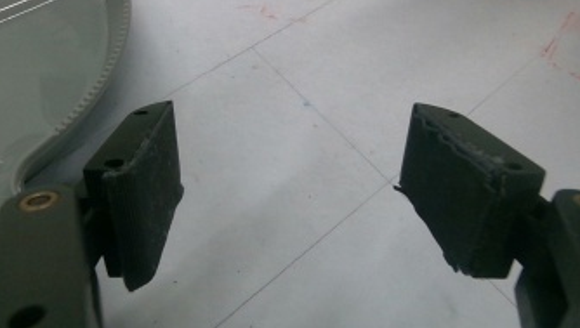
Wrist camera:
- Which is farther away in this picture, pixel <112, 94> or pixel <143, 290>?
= pixel <112, 94>
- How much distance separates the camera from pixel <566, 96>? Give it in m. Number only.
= 0.187
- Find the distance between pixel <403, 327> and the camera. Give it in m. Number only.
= 0.134
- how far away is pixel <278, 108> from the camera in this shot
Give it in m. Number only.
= 0.172
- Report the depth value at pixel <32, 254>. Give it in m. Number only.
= 0.061
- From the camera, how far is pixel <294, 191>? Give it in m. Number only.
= 0.155
